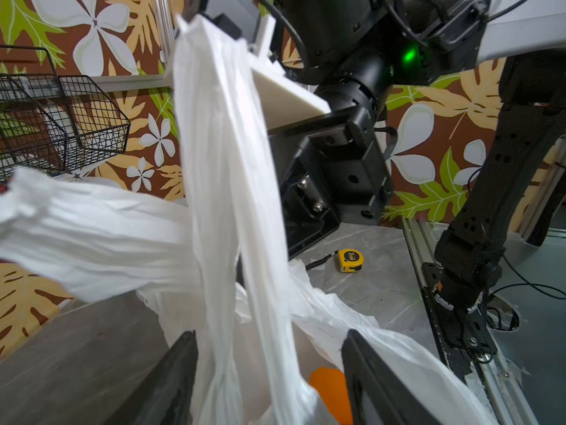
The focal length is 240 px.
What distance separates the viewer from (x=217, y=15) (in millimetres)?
92

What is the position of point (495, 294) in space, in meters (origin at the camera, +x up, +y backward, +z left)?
(-0.155, -0.512, -0.432)

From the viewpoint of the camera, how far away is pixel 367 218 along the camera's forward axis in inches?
6.14

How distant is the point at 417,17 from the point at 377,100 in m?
0.067

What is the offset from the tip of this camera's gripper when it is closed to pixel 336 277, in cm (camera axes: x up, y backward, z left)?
(-8.8, -45.8, -12.7)

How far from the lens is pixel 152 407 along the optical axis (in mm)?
60

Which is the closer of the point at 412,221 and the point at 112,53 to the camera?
the point at 112,53

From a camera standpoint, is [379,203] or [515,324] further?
[515,324]

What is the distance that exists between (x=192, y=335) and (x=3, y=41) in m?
0.586

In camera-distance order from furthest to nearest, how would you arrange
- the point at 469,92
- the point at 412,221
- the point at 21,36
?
the point at 412,221 > the point at 469,92 > the point at 21,36

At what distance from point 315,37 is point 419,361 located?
20.1cm

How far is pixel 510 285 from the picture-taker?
1.746ft

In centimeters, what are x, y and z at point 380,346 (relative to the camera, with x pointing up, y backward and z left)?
(-8.1, -15.8, -6.2)

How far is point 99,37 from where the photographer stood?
1.658ft

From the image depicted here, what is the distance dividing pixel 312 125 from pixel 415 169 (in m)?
0.646

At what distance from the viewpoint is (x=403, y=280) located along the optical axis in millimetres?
548

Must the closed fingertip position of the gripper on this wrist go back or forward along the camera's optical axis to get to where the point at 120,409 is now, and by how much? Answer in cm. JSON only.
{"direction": "back", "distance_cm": 3.7}

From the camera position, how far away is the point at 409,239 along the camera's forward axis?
670mm

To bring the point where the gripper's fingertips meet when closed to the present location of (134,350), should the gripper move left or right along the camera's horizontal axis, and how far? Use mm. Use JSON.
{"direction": "left", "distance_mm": 253}

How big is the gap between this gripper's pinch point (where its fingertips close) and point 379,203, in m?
0.102

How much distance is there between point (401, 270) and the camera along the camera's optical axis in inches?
22.60

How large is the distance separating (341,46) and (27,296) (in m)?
0.653

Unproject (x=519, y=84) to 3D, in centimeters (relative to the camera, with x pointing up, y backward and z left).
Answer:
(15.8, -32.9, -30.9)

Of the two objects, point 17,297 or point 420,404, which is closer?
point 420,404

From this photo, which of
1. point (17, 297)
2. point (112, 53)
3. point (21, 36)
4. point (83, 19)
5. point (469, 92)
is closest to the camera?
point (21, 36)

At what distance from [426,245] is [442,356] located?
299mm

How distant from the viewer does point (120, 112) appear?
545 mm
